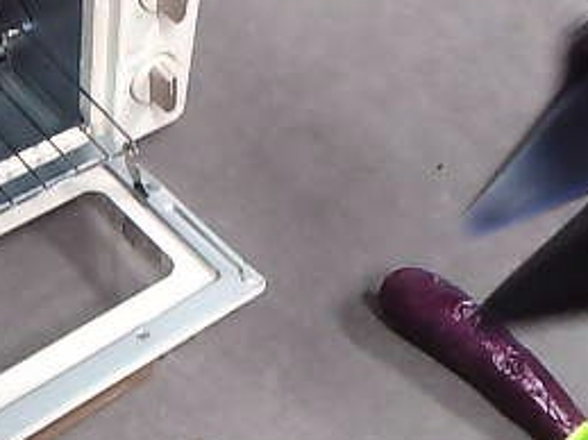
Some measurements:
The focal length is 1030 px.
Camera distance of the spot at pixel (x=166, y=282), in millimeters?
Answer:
It's about 611 mm away.
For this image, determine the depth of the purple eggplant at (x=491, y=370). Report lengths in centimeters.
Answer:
Depth: 64.1 cm.
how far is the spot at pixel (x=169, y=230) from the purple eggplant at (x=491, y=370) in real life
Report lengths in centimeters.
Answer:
Around 21.6 cm, point to point.
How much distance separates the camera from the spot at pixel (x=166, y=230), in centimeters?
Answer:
Somewhere near 64.4 cm.
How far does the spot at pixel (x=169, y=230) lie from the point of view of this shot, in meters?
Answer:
It's 0.644 m away.
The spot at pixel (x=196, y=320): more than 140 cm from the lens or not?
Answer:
No
